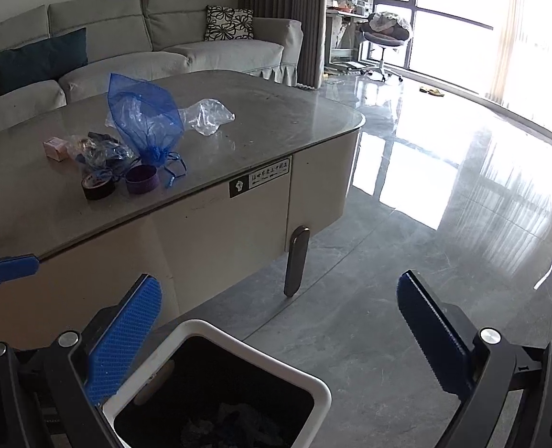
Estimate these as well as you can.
From where this photo was taken, how far away is the point at (x=59, y=280) (m)?
~0.29 m
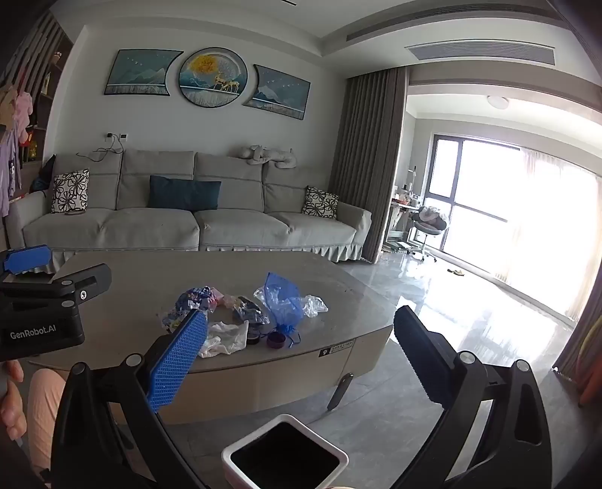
From where this photo was taken, how far away is the point at (x=142, y=283) (m)?
~0.63 m
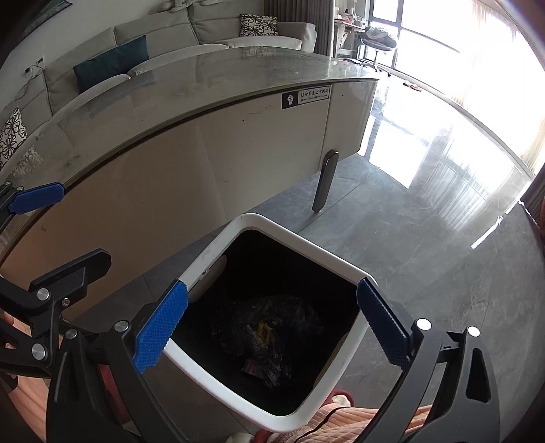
From where this photo was taken, how far away is the point at (x=387, y=207) (m)?
~0.67 m
